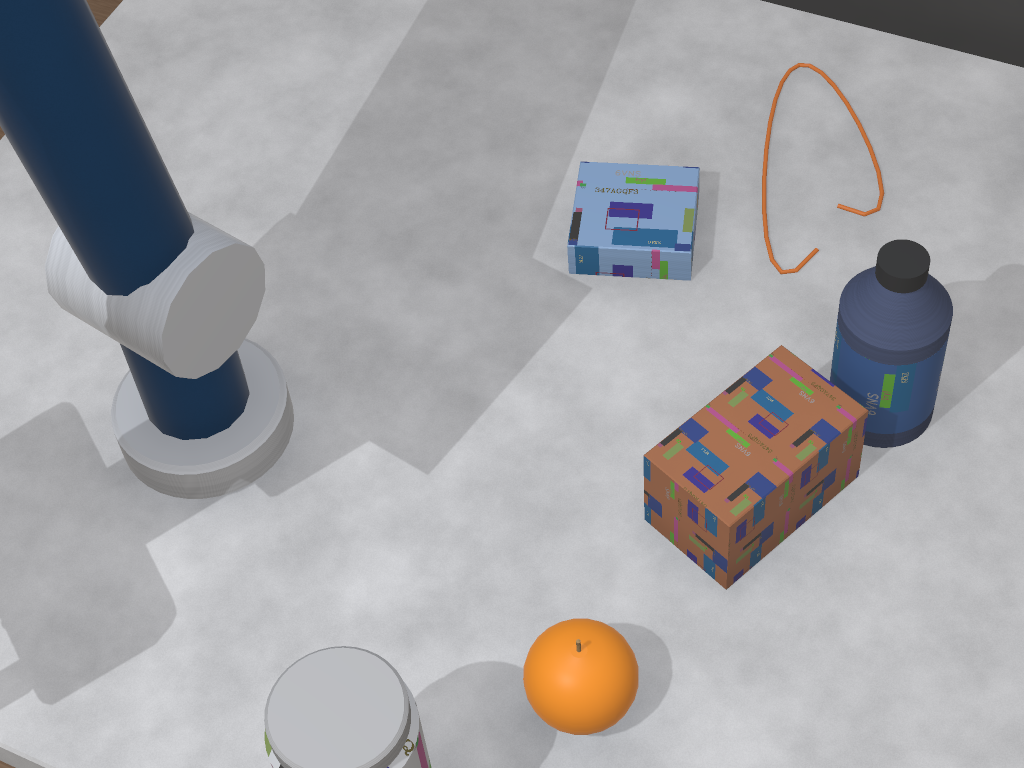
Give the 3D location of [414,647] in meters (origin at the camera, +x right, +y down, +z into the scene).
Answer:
(-0.058, 0.156, 1.055)

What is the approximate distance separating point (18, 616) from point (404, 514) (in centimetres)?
24.2

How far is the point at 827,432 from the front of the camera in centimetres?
104.2

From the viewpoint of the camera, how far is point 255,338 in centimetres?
120.7

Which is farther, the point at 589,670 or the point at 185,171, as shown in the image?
the point at 185,171

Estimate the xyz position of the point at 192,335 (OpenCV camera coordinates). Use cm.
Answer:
(-18.2, -2.8, 101.5)

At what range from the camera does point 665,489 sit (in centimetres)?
104.6

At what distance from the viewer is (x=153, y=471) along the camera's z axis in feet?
3.641

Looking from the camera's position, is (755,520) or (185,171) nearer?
(755,520)

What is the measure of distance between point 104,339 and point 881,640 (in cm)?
55.3

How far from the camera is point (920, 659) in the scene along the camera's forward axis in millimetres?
1027

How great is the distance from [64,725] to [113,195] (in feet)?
1.053

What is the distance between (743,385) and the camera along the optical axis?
1.067m

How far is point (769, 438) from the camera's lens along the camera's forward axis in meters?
1.042

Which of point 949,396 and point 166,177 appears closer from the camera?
point 166,177

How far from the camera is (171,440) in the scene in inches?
43.92

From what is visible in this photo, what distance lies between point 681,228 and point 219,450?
0.342m
